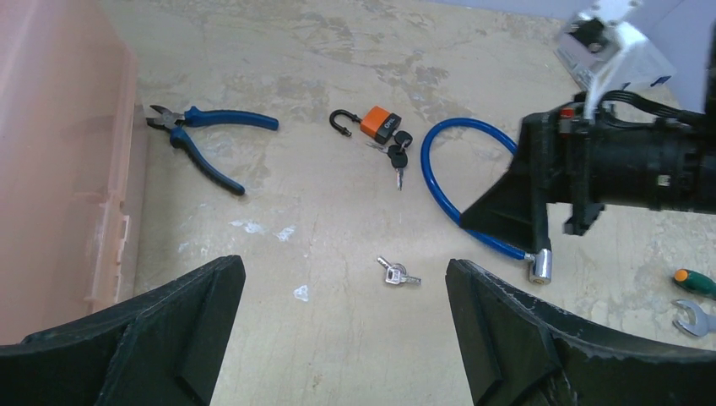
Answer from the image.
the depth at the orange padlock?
19.2 inches.

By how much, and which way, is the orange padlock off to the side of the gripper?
Right: 1.2 inches.

